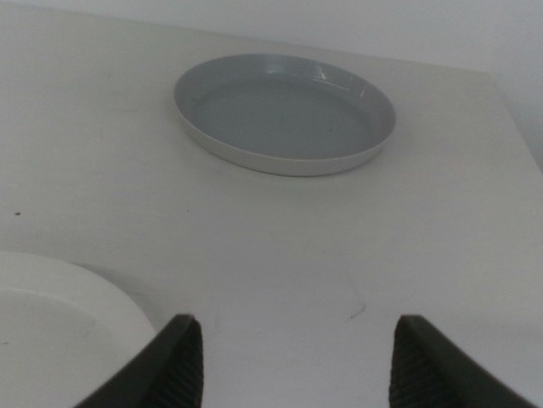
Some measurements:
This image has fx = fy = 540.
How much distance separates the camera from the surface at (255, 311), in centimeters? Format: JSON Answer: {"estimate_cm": 30.2}
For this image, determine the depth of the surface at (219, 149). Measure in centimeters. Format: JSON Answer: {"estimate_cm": 41.0}
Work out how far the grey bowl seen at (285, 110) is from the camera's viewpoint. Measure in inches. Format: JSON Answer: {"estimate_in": 19.2}
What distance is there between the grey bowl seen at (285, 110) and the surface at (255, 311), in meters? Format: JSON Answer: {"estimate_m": 0.236}
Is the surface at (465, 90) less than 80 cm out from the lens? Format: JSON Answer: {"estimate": true}
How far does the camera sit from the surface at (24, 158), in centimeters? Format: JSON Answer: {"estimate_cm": 38.2}
